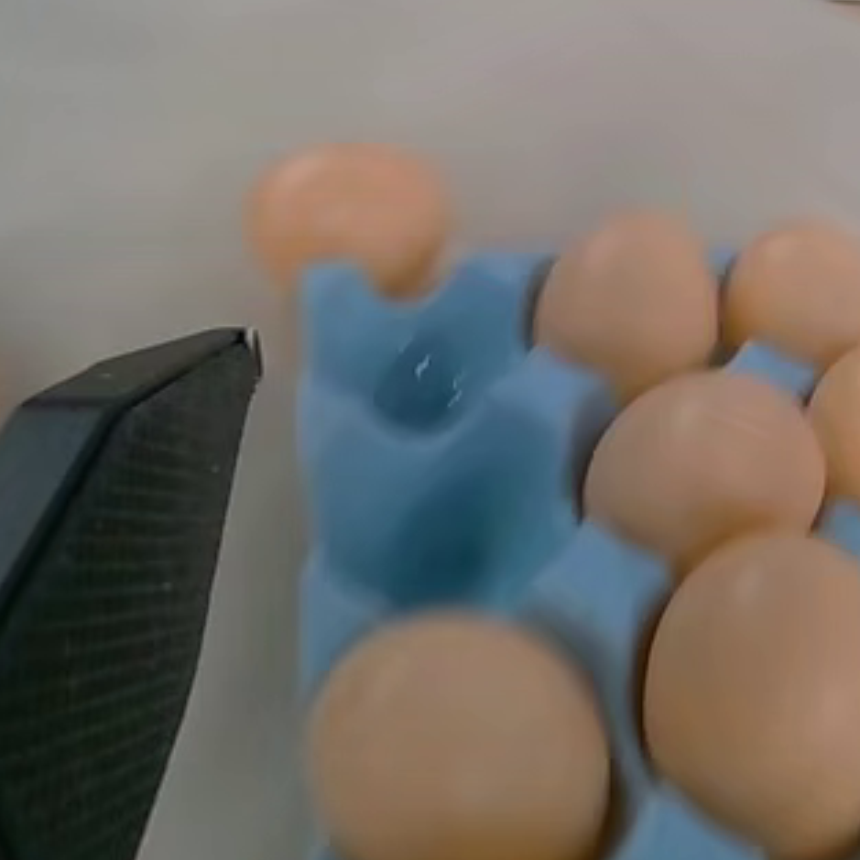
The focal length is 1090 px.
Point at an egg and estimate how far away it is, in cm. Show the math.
Position in the image: (773, 671)
Edge pixels: (709, 811), (856, 566)
Apparent size = sqrt((856 - 709)^2 + (811 - 566)^2) = 286 px
Physical size ≈ 4.4 cm
Distance = focal length * physical size / apparent size = 1090 * 4.4 / 286 = 16.8 cm
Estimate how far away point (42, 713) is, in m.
0.06
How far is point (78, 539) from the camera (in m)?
0.07
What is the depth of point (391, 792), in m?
0.14
